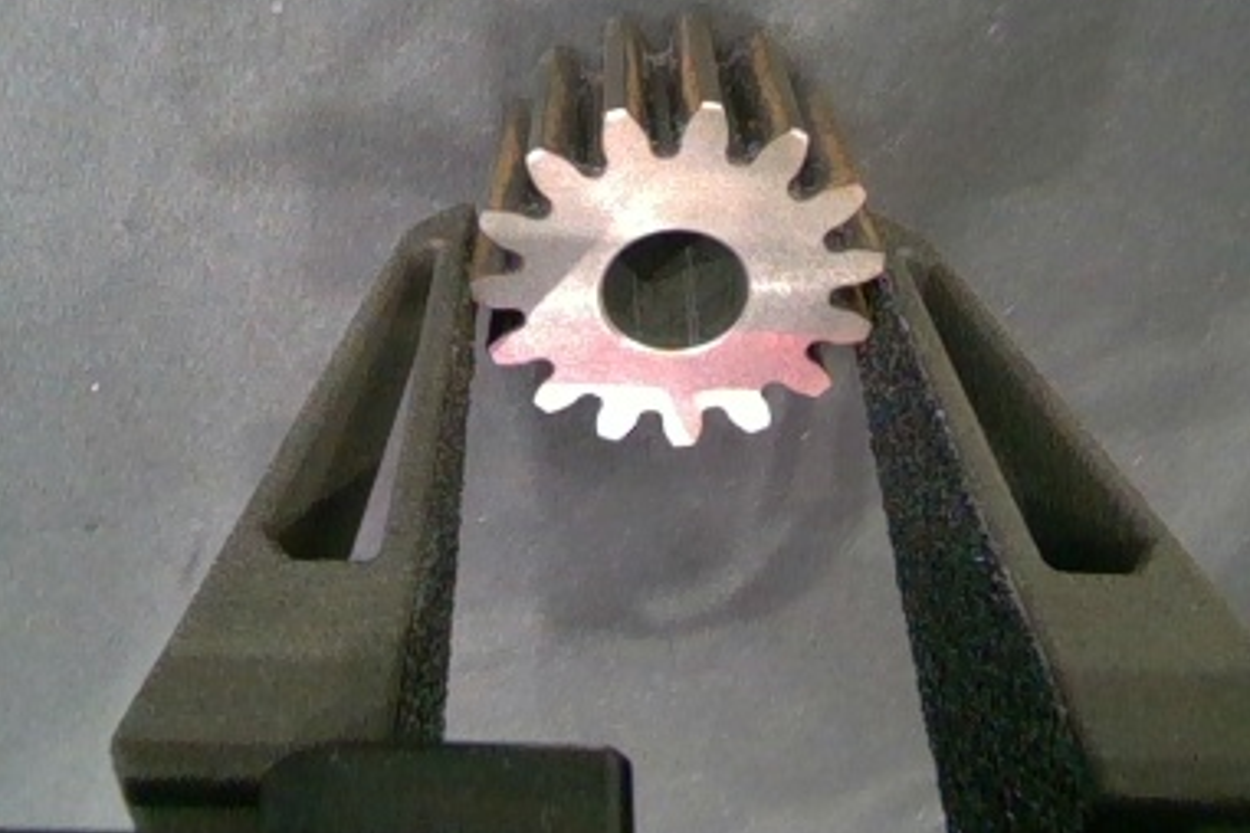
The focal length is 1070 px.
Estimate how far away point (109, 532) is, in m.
0.162
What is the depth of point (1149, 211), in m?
0.134
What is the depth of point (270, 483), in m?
0.084
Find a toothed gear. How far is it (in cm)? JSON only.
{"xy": [670, 185], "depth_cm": 10.5}
